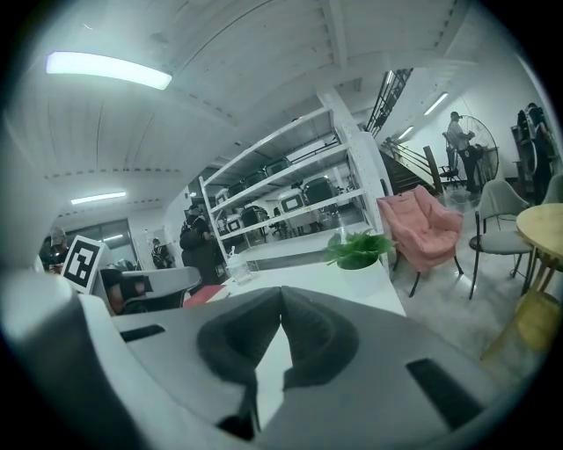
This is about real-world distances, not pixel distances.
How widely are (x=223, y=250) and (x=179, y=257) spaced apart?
113.43 inches

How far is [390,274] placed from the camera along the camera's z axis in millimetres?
1193

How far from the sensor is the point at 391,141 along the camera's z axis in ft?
12.128

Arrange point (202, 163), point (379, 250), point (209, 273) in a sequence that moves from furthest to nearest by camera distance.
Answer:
point (202, 163) → point (209, 273) → point (379, 250)

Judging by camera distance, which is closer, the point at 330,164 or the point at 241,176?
the point at 330,164

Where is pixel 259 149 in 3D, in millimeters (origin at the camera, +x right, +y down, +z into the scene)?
(-238, -848, 1411)

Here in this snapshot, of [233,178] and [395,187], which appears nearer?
[233,178]

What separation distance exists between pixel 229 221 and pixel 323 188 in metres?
1.378

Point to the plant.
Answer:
(359, 250)

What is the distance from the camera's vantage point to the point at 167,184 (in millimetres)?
2804

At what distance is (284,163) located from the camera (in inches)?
53.72

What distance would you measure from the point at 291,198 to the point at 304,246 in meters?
0.562

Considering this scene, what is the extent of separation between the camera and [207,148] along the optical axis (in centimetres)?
233.0

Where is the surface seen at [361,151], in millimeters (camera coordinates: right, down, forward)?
(923, -815, 1266)

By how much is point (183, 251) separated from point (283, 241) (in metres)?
1.355

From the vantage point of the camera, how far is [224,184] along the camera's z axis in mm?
2066

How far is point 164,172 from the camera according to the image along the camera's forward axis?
239.1 centimetres

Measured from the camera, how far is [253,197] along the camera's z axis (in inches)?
72.21
